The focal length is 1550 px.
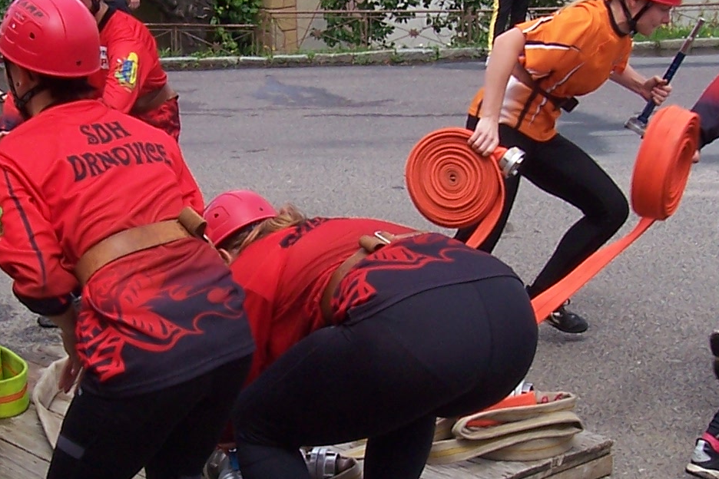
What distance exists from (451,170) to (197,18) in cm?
1406

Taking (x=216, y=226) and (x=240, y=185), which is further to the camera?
(x=240, y=185)

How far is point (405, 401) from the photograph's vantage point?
3.70m

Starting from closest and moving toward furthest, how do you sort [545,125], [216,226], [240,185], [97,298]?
1. [97,298]
2. [216,226]
3. [545,125]
4. [240,185]

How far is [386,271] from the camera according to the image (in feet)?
12.3

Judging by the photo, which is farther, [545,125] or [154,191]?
[545,125]

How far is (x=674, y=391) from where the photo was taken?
612cm

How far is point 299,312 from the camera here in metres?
3.87

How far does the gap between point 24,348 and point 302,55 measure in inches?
411

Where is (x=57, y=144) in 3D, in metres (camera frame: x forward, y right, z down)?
(3.51, -0.69, -0.22)

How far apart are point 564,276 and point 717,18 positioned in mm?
14827

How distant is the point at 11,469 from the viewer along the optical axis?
16.1 feet

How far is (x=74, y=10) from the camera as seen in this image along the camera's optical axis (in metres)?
3.63

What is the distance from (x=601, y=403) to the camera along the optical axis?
235 inches

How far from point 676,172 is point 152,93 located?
6.86 feet

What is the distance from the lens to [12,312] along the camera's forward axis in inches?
283

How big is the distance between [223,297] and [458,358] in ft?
1.94

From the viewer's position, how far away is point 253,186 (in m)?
9.68

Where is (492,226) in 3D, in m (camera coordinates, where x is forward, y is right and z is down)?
(5.92, 0.50, -0.05)

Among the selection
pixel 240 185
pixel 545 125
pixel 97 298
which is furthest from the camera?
pixel 240 185

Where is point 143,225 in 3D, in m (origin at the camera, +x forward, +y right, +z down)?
(3.50, -0.49, -0.03)

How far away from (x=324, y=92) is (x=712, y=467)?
9.47 m
